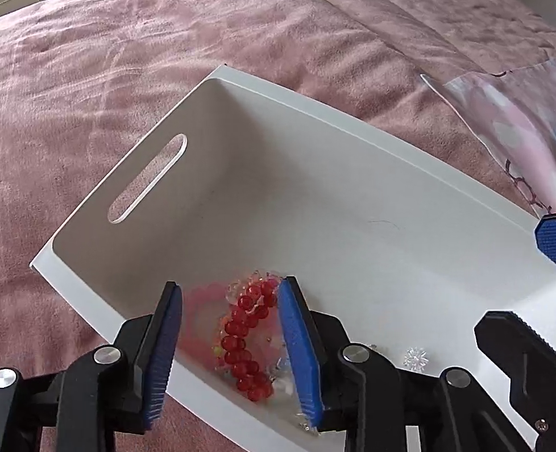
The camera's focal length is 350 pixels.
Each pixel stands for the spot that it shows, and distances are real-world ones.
distance from point column 378, row 86 to point column 408, row 240: 6 inches
real distance point column 7, row 46 to point column 136, row 415: 24 inches
nearer the camera, point column 172, row 36 or point column 118, row 384: point column 118, row 384
point column 378, row 86 z-depth: 13 inches
estimated depth of point column 408, row 240: 10 inches
range to point column 417, row 12: 22 inches
camera-to-point column 7, row 46 distance: 15 inches
point column 118, row 384 to point column 417, row 12 straight line: 29 inches
